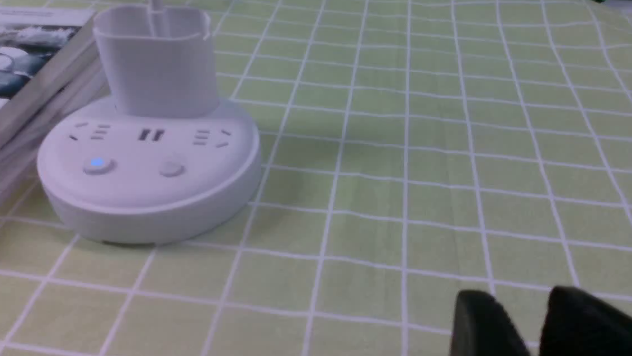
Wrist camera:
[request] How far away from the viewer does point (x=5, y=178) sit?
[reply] 13 inches.
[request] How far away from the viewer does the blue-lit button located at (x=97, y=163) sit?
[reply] 12 inches.
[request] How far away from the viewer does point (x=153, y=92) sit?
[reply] 13 inches.
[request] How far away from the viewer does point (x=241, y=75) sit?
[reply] 18 inches.
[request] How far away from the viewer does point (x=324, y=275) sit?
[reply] 11 inches.
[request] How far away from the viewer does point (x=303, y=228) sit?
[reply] 12 inches.
